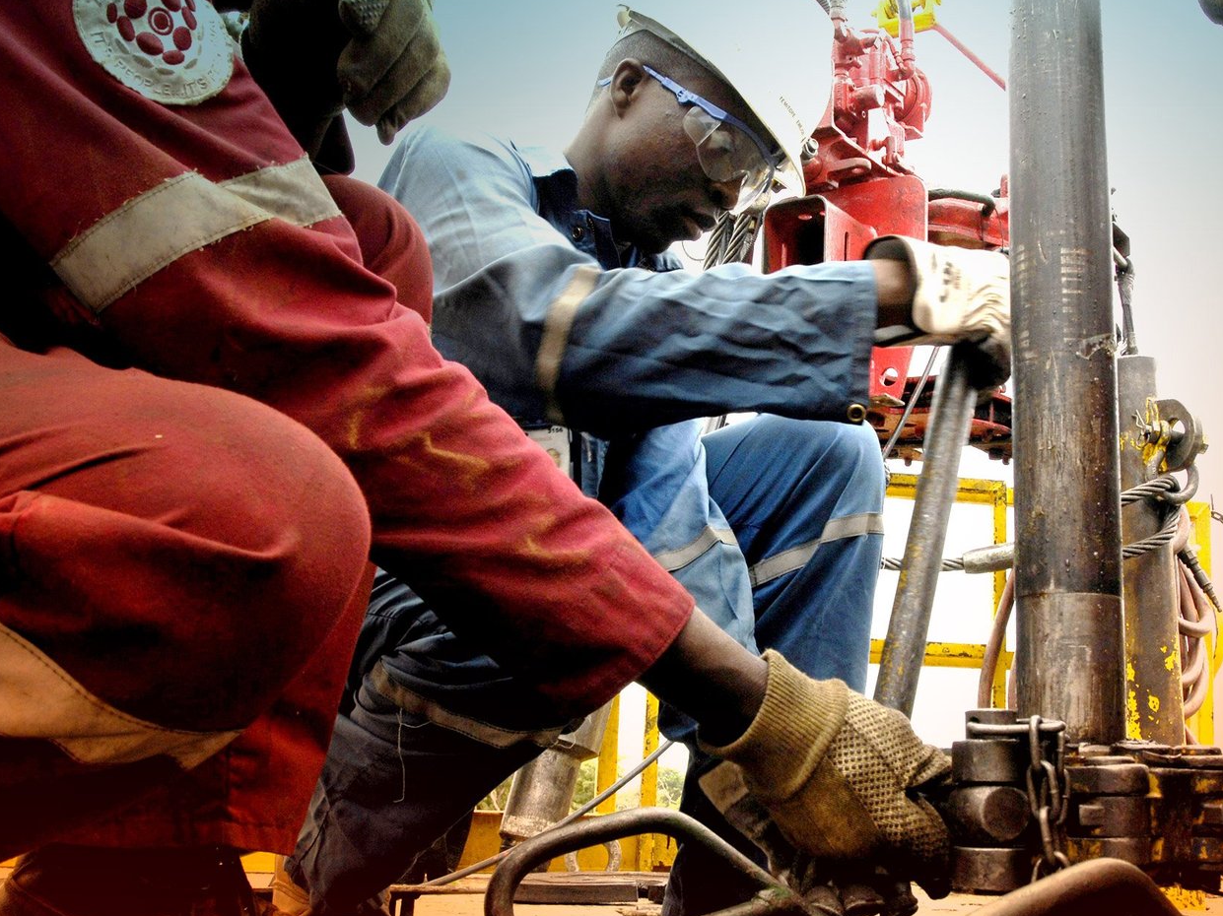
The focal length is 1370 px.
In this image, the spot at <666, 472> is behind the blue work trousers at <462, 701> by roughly 0.2m.
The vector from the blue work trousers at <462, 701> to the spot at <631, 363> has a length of 0.3m.
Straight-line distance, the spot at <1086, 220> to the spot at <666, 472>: 0.6m.
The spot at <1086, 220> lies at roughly 1.1m from the camera.
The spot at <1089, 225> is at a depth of 1.1m.
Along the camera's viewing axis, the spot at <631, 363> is 1.2m out.
